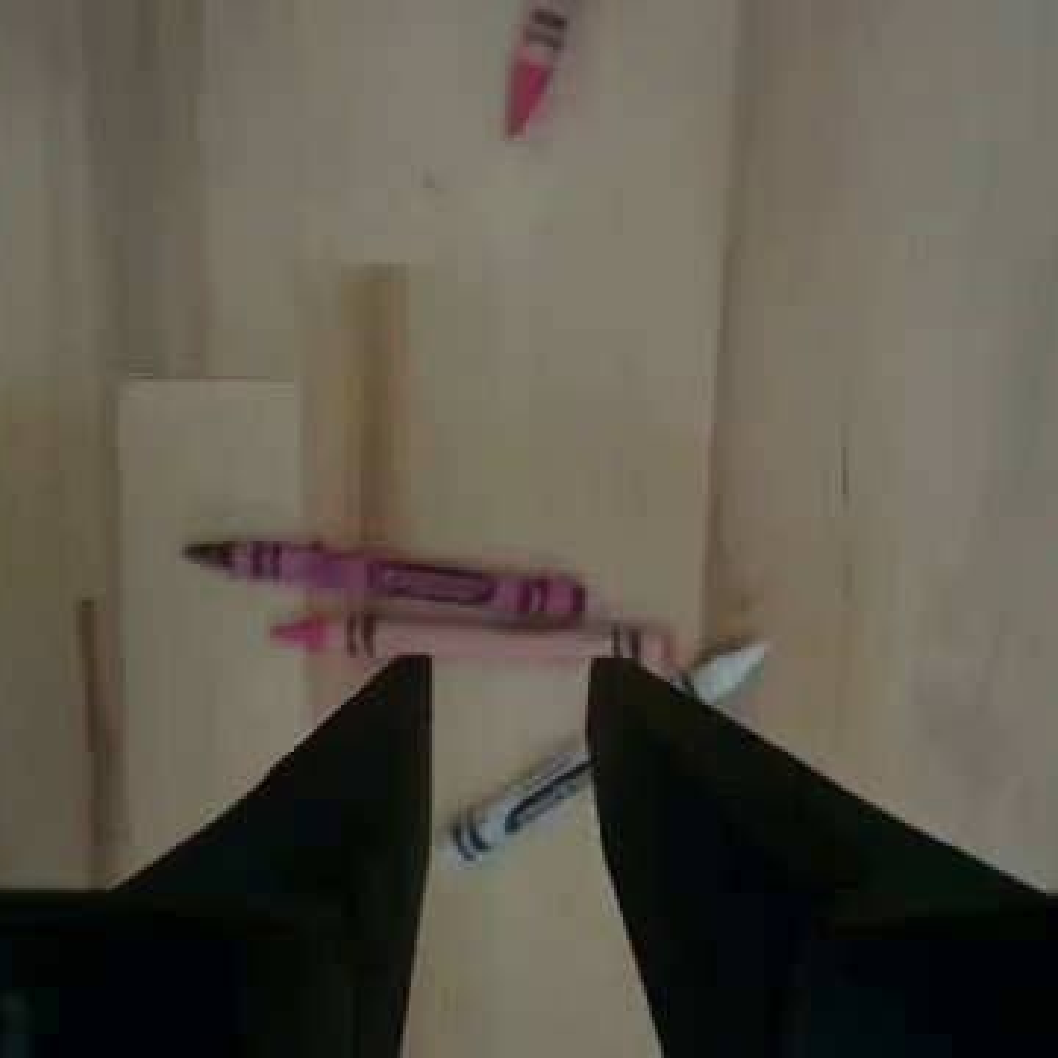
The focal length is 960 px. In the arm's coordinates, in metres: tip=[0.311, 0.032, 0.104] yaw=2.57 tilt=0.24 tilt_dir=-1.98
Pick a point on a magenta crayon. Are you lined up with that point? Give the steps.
Magenta crayon: pixel (392, 574)
Spot straight below the gripper: (508, 569)
Gap right in the image ≈ -0.026 m
Gap up in the image ≈ 0.000 m
Image right, in the arm's axes = (cos(yaw), sin(yaw)) = (cos(2.57), sin(2.57)) = (-0.841, 0.541)
Image up, in the arm's axes = (-sin(yaw), cos(yaw)) = (-0.541, -0.841)
Move = gap right × image right + gap up × image up = -0.026 × (-0.841, 0.541) + 0.000 × (-0.541, -0.841) = (0.022, -0.014) m
Target = tip + move = (0.311, 0.032) + (0.022, -0.014) = (0.333, 0.018) m
Length of the move = √(0.022² + (-0.014)²) = 0.026 m
Lined up (within 0.02 m)? 0.026 ≥ 0.02, so no
